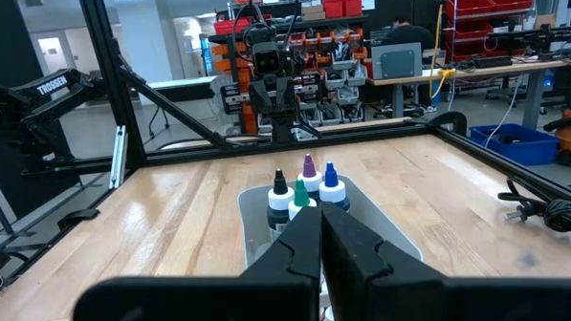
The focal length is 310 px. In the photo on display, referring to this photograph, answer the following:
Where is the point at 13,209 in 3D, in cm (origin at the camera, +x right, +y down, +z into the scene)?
(-197.7, 35.9, 225.9)

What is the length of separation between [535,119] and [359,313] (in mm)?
3328

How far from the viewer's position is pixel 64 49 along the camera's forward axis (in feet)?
12.555

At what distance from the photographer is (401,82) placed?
216.2 centimetres

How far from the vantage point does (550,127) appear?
2.351 m

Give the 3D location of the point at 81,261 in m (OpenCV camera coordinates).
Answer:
(-0.273, 0.135, 0.415)

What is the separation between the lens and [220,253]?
399 millimetres

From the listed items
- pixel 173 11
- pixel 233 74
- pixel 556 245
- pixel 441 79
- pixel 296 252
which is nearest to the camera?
pixel 296 252

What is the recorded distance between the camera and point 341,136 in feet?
2.458

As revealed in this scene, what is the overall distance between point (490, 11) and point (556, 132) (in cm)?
196.4

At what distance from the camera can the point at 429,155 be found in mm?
626

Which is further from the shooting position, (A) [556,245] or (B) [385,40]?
(B) [385,40]

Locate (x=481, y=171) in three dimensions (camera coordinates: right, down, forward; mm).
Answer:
(341, 19, 531)

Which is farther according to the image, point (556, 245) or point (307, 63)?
point (307, 63)

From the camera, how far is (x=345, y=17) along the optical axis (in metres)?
2.111

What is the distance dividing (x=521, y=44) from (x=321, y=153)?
3783 mm

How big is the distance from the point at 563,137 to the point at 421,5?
9.236 feet

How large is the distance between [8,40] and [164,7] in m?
2.432

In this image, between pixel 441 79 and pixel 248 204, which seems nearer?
pixel 248 204

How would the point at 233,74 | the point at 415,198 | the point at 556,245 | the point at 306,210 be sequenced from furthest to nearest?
the point at 233,74 > the point at 415,198 > the point at 556,245 > the point at 306,210

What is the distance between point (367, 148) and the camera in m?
0.703

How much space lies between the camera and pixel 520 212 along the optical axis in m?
0.382

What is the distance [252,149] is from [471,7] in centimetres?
405.8
